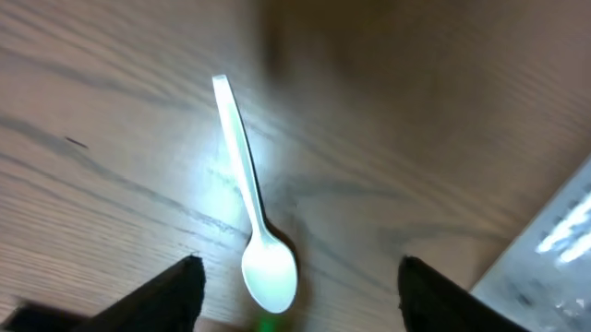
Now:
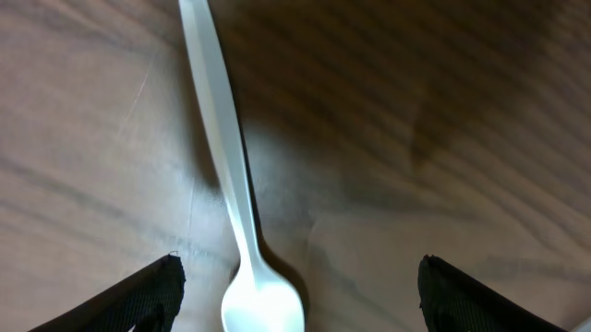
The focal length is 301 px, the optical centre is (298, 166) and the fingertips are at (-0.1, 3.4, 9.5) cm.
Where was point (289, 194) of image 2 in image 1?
[280, 185]
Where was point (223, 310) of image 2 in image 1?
[242, 267]
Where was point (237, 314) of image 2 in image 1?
[252, 270]
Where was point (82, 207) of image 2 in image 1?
[154, 201]
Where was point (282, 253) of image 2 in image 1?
[277, 224]
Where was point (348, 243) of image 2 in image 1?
[320, 216]
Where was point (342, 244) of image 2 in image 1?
[316, 216]
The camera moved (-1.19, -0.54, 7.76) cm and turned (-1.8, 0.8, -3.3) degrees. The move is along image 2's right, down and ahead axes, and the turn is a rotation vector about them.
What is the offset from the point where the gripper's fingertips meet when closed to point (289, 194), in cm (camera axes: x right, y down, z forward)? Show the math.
Match in image 1: (280, 185)
Lens distortion: small
With the camera's turn undone = (280, 185) rotated by (1.8, -0.8, 3.3) degrees = (275, 174)
Parallax in y = 174 - 194 = -20 px
Pixels from centre = 174 - 166 = 8 px
Depth = (focal length · move down - pixels from centre · move ahead) / parallax = (301 · (-0.54) - 8 · 7.76) / (-20) = (-162.54 - 62.08) / (-20) = -224.62 / (-20) = 11.2 cm
Right of the camera = (x - centre x) · depth / focal length = (289 - 298) · 11.2 / 301 = -0.3 cm
Down from the camera = (y - centre y) · depth / focal length = (194 - 166) · 11.2 / 301 = 1.0 cm
From the fingertips = (right, down, depth) - fingertips = (-0.3, 1.0, 11.2) - (-0.1, 3.4, 9.5) = (-0.2, -2.4, 1.7) cm
Is that point where the fingertips would close? no
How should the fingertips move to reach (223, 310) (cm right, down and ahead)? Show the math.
Match in image 1: (242, 267)
Lens distortion: small
With the camera's turn undone = (242, 267) rotated by (1.8, -0.8, 3.3) degrees = (233, 253)
Parallax in y = 253 - 310 = -57 px
Pixels from centre = 253 - 166 = 87 px
Depth = (focal length · move down - pixels from centre · move ahead) / parallax = (301 · (-0.54) - 87 · 7.76) / (-57) = (-162.54 - 675.12) / (-57) = -837.66 / (-57) = 14.7 cm
Right of the camera = (x - centre x) · depth / focal length = (223 - 298) · 14.7 / 301 = -3.7 cm
Down from the camera = (y - centre y) · depth / focal length = (310 - 166) · 14.7 / 301 = 7.0 cm
From the fingertips = (right, down, depth) - fingertips = (-3.7, 7.0, 14.7) - (-0.1, 3.4, 9.5) = (-3.6, 3.6, 5.2) cm
Is that point where the fingertips would close? no
